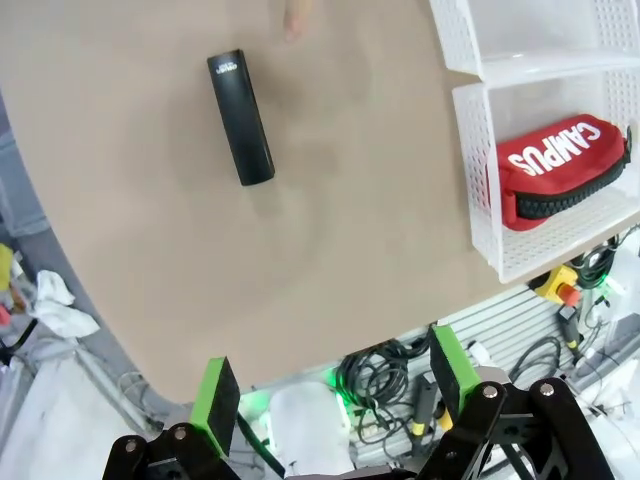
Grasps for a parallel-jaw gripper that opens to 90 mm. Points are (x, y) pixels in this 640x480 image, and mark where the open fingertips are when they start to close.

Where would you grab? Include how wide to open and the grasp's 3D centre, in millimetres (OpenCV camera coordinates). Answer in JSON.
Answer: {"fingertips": [[212, 123], [269, 106]], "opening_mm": 51, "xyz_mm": [-68, -112, 291]}

